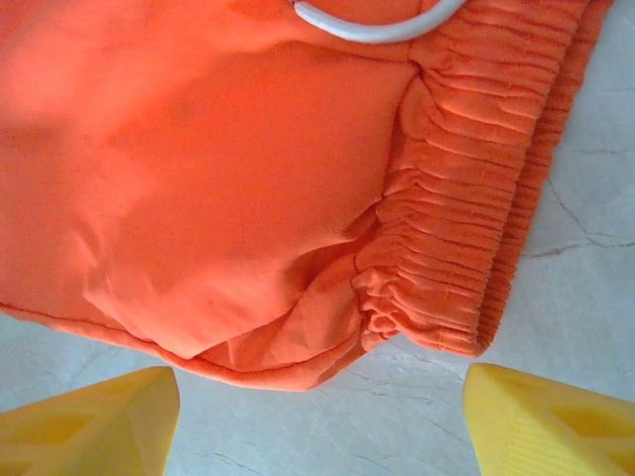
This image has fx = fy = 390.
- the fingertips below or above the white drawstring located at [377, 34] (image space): Below
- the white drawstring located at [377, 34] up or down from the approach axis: Up
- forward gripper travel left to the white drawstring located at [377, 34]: 6 cm
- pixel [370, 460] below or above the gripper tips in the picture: Below
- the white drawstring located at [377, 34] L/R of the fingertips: Right
